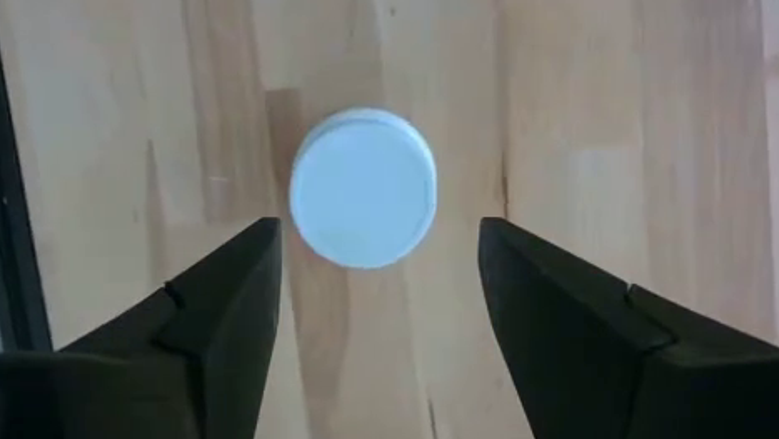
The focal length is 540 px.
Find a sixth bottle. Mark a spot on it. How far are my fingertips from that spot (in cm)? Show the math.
Where the fingertips would meet: at (393, 250), depth ≈ 10.9 cm
Sixth bottle: at (361, 187), depth ≈ 13.0 cm
Forward = object depth - fingertip depth = 13.0 - 10.9 = 2.1 cm
Right of the fingertips ≈ -0.6 cm
Down from the fingertips ≈ -1.1 cm
Total distance = √(forward² + right² + down²) = √(2.1² + (-0.6)² + (-1.1)²) = 2.4 cm
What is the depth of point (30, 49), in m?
0.200
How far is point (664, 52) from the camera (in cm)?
18.9
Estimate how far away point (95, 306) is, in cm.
20.8
